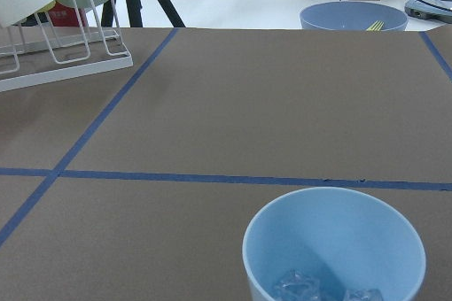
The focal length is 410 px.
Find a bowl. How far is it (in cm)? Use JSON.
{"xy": [333, 15], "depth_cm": 82.7}
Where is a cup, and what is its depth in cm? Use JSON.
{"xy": [338, 235], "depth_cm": 21.9}
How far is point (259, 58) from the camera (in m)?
0.57
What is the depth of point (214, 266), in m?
0.28
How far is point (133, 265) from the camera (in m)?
0.28
